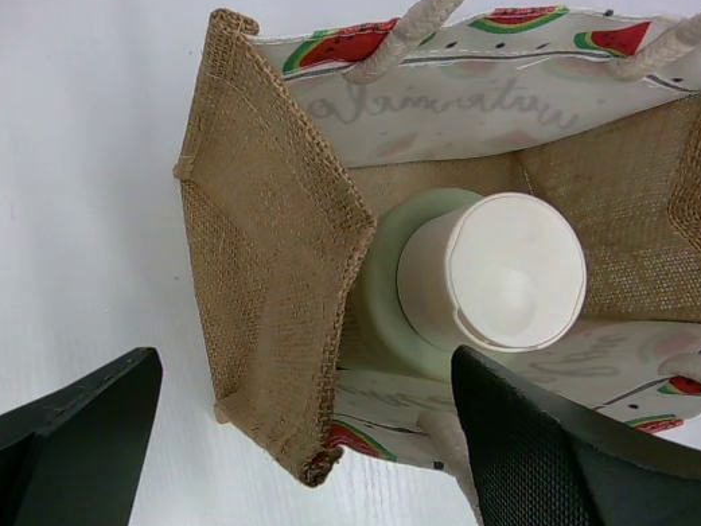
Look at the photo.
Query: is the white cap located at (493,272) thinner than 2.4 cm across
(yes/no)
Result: No.
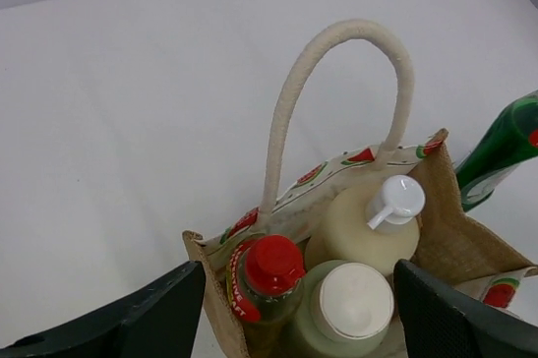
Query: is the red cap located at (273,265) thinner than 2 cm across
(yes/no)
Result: No.
